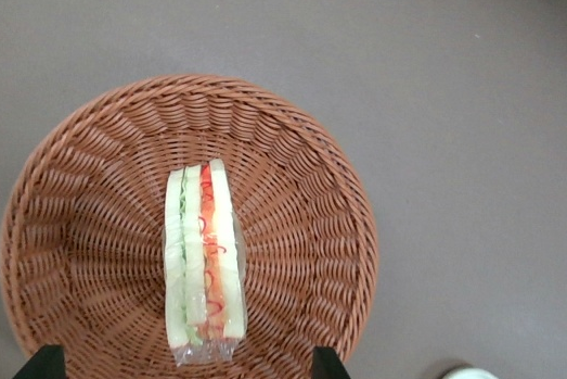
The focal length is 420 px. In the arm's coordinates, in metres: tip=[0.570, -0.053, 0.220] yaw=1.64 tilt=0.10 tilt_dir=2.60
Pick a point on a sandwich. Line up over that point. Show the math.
Sandwich: at (204, 267)
Where the gripper would land: (193, 287)
Offset right in the image ≈ 0.008 m
Offset up in the image ≈ 0.010 m
Image right, in the arm's axes = (cos(yaw), sin(yaw)) = (cos(1.64), sin(1.64)) = (-0.069, 0.998)
Image up, in the arm's axes = (-sin(yaw), cos(yaw)) = (-0.998, -0.069)
Move = offset right × image right + offset up × image up = 0.008 × (-0.069, 0.998) + 0.010 × (-0.998, -0.069) = (-0.011, 0.007) m
Target = tip + move = (0.570, -0.053) + (-0.011, 0.007) = (0.559, -0.046) m
Length of the move = √((-0.011)² + 0.007²) = 0.013 m
Already lined up (within 0.02 m)? 0.013 < 0.02, so yes
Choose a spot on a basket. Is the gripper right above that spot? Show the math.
Basket: at (36, 247)
Where the gripper would land: (193, 287)
Offset right in the image ≈ -0.125 m
Offset up in the image ≈ 0.016 m
Image right, in the arm's axes = (cos(yaw), sin(yaw)) = (cos(1.64), sin(1.64)) = (-0.069, 0.998)
Image up, in the arm's axes = (-sin(yaw), cos(yaw)) = (-0.998, -0.069)
Move = offset right × image right + offset up × image up = -0.125 × (-0.069, 0.998) + 0.016 × (-0.998, -0.069) = (-0.007, -0.126) m
Target = tip + move = (0.570, -0.053) + (-0.007, -0.126) = (0.563, -0.179) m
Length of the move = √((-0.007)² + (-0.126)²) = 0.126 m
Lined up (within 0.02 m)? 0.126 ≥ 0.02, so no
